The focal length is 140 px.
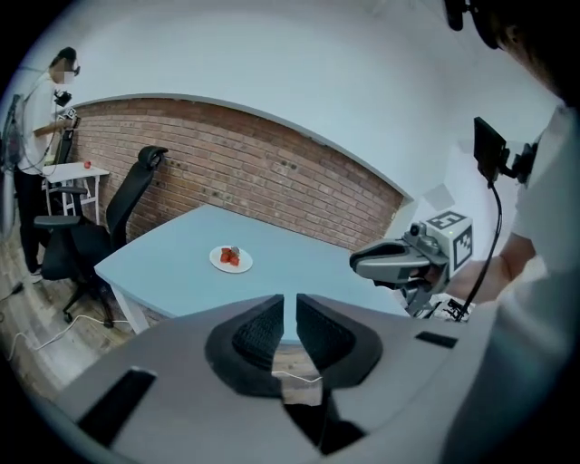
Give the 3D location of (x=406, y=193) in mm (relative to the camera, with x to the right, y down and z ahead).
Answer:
(979, -303, 928)

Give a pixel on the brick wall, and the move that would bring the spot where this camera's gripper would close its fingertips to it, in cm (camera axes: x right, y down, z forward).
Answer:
[272, 172], offset (-12.7, -43.6, 76.7)

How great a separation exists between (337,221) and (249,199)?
69.0 centimetres

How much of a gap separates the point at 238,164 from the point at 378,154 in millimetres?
961

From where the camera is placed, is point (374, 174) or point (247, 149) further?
point (374, 174)

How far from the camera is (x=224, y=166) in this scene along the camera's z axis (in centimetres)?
82.1

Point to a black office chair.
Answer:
[118, 217]

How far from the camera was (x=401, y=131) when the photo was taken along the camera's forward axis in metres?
0.732

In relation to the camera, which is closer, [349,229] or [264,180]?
[264,180]

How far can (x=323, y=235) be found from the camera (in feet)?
3.538

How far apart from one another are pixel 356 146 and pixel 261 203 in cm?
74.6

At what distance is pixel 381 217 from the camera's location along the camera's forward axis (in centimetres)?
110.1

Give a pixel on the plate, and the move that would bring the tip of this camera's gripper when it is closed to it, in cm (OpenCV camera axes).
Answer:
(245,261), offset (-17.1, 6.4, 36.7)

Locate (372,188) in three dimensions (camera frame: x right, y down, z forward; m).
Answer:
(0.677, -0.338, 0.993)

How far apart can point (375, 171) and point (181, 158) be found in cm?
138.7

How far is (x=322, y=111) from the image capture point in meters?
0.654

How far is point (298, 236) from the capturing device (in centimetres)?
98.3

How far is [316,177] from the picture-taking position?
3.019 feet

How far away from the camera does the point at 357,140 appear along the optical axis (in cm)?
74.1
